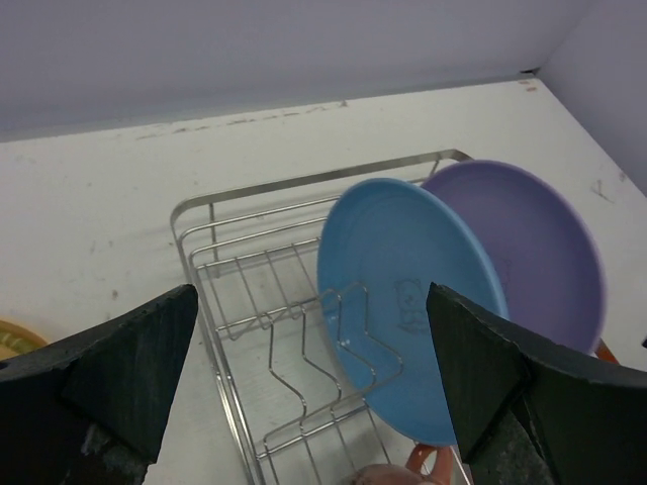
closer one? point (41, 439) / point (475, 62)
[1] point (41, 439)
[2] point (475, 62)
Answer: [1] point (41, 439)
I need to know: is point (558, 135) over 500 mm from the camera?
[1] Yes
[2] No
Answer: [1] Yes
How much further from the lens than point (314, 332) is point (289, 153)?
[1] 28 mm
[2] 56 mm
[3] 111 mm
[4] 223 mm
Answer: [3] 111 mm
What's the camera's distance to point (370, 434)?
[1] 355 mm
[2] 166 mm
[3] 1629 mm
[4] 760 mm
Answer: [1] 355 mm
How far are point (289, 153) and point (370, 434) from each other?
[1] 335 mm
[2] 76 mm
[3] 160 mm
[4] 36 mm
Answer: [1] 335 mm
